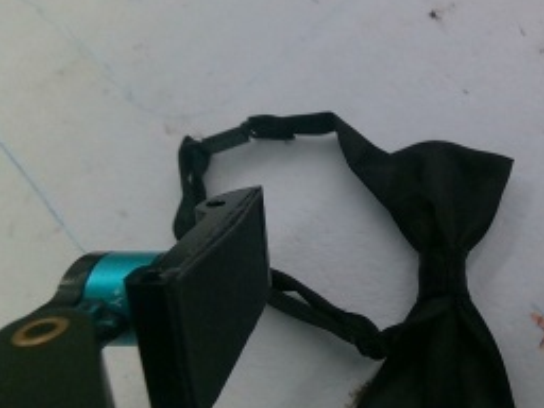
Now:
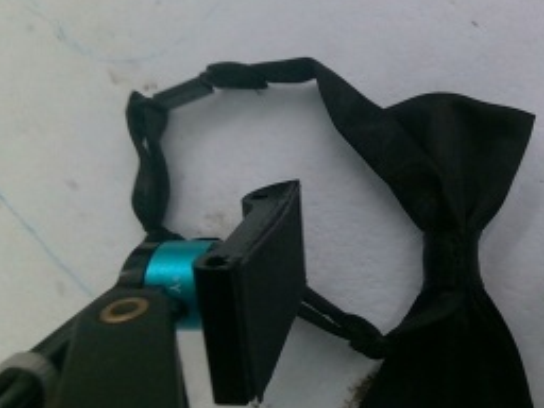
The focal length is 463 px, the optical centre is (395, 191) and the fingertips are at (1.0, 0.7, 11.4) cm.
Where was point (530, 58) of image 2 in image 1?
[510, 118]
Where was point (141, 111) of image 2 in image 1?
[190, 151]
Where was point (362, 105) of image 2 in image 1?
[371, 151]
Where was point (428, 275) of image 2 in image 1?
[421, 287]
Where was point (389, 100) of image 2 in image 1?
[394, 148]
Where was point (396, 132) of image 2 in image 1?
[398, 171]
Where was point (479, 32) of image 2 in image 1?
[469, 99]
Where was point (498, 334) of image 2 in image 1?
[484, 343]
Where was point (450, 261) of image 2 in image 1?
[440, 271]
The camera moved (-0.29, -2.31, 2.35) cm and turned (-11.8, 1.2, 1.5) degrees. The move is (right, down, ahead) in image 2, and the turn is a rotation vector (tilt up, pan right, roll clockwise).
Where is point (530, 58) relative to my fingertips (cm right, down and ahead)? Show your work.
Match in image 1: (510, 118)
Lens distortion: small
Corrected for the turn = (510, 118) rotated by (11.8, -1.2, -1.5) degrees = (503, 13)
Parallax in y = 13 - 58 = -45 px
Pixels from centre = 13 - 191 = -178 px
Depth = (focal length * move down - pixels from centre * move ahead) / parallax = (463 * (-2.31) - (-178) * 2.35) / (-45) = (-1069.53 - (-418.3)) / (-45) = -651.23 / (-45) = 14.5 cm
Right of the camera = (x - centre x) * depth / focal length = (530 - 395) * 14.5 / 463 = 4.2 cm
Down from the camera = (y - centre y) * depth / focal length = (58 - 191) * 14.5 / 463 = -4.2 cm
From the fingertips = (right, down, depth) - fingertips = (4.2, -4.2, 14.5) - (1.0, 0.7, 11.4) = (3.2, -4.9, 3.1) cm
If I closed now, would that point be between the fingertips? no
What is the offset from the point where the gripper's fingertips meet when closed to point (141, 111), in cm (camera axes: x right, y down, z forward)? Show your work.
Match in image 1: (190, 151)
Lens distortion: small
Corrected for the turn = (190, 151) rotated by (11.8, -1.2, -1.5) degrees = (168, 57)
Parallax in y = 57 - 111 = -54 px
Pixels from centre = 57 - 191 = -134 px
Depth = (focal length * move down - pixels from centre * move ahead) / parallax = (463 * (-2.31) - (-134) * 2.35) / (-54) = (-1069.53 - (-314.9)) / (-54) = -754.63 / (-54) = 14.0 cm
Right of the camera = (x - centre x) * depth / focal length = (141 - 395) * 14.0 / 463 = -7.7 cm
Down from the camera = (y - centre y) * depth / focal length = (111 - 191) * 14.0 / 463 = -2.4 cm
From the fingertips = (right, down, depth) - fingertips = (-7.7, -2.4, 14.0) - (1.0, 0.7, 11.4) = (-8.7, -3.1, 2.6) cm
If I closed now, would that point be between the fingertips? no
